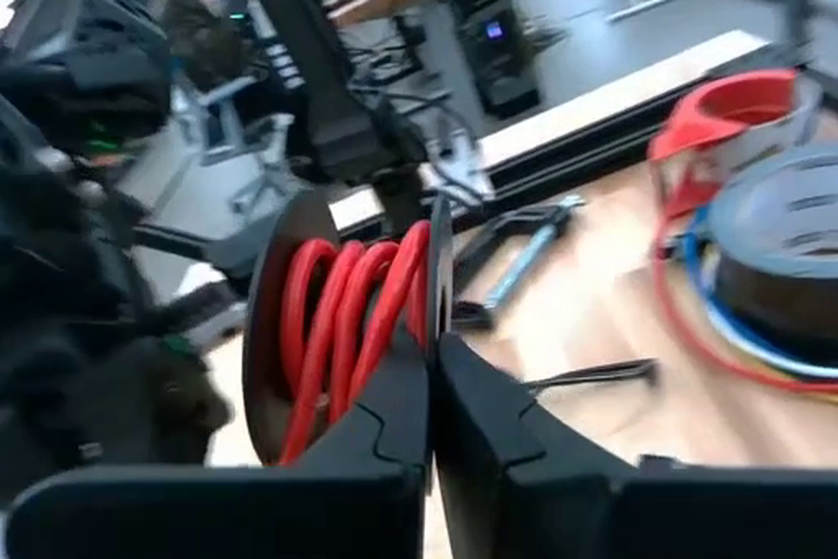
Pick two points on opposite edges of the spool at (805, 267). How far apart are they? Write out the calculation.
Actual size ≈ 12.0 cm
Opposite edges: (805, 147), (805, 357)
Size in the image = 357 - 147 = 210 px
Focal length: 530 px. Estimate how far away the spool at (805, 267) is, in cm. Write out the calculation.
Distance from the camera = focal length * actual size / size in the image = 530 * 12.0 / 210 = 30.3 cm
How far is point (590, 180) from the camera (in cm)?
51.1
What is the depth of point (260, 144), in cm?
274.3
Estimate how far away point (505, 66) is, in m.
2.429
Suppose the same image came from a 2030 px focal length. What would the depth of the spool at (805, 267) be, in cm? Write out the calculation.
Distance from the camera = focal length * actual size / size in the image = 2030 * 12.0 / 210 = 116.0 cm
